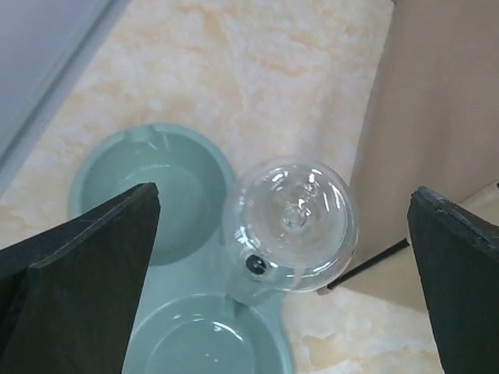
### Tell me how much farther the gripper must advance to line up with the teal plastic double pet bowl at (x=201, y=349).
1.7 cm.

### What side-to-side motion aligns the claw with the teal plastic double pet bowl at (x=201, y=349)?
Something like 6.5 cm to the left.

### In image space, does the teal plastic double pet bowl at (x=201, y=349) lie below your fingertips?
Yes.

